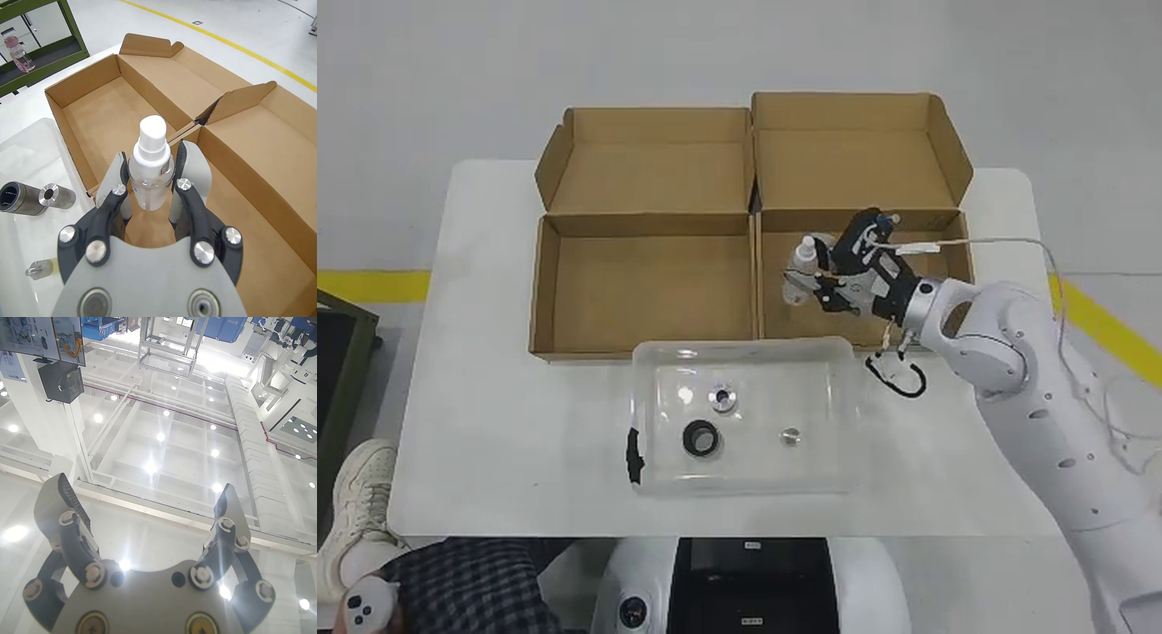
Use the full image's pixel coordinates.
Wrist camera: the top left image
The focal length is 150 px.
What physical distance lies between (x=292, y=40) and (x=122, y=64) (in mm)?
2338

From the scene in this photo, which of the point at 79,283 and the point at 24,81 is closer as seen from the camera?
the point at 79,283

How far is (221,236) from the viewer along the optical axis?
0.229 ft

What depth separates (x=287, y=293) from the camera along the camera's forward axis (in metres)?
0.186

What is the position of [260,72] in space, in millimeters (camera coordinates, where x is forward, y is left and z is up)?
(1293, -976, 826)

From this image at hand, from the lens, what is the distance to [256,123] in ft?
0.891

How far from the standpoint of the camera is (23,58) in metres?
0.820

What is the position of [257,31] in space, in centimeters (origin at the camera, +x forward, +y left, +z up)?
(162.0, -124.0, 158.9)

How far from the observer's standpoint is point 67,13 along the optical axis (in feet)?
2.159

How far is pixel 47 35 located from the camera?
133.1cm

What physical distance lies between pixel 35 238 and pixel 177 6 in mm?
3305

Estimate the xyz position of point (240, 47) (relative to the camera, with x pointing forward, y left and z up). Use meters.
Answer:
(1.489, -0.906, 1.242)

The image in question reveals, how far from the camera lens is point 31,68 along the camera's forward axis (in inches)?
34.13

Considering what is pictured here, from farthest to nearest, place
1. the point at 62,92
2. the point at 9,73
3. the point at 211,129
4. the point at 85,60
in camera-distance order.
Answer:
the point at 9,73 → the point at 85,60 → the point at 62,92 → the point at 211,129

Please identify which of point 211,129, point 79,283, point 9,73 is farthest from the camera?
point 9,73

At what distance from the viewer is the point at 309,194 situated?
190 millimetres

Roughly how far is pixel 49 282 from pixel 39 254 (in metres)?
0.052

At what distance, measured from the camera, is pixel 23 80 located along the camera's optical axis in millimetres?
774

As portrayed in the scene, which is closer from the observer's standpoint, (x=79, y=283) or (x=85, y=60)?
(x=79, y=283)

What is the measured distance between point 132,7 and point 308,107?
3.315 metres

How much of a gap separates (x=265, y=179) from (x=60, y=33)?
2.165 metres

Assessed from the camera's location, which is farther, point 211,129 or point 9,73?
point 9,73

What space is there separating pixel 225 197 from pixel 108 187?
0.221m
